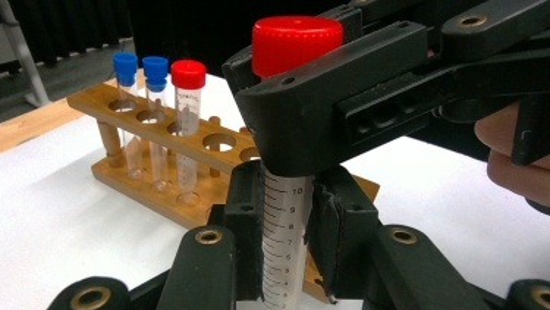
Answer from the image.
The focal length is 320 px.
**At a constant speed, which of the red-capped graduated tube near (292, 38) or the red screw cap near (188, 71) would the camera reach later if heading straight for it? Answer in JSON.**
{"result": "the red screw cap"}

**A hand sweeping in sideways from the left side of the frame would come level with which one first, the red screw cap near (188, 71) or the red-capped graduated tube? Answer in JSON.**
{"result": "the red screw cap"}

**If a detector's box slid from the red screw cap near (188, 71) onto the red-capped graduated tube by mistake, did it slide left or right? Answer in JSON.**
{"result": "right"}

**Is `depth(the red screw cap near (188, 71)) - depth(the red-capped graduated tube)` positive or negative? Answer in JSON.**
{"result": "positive"}

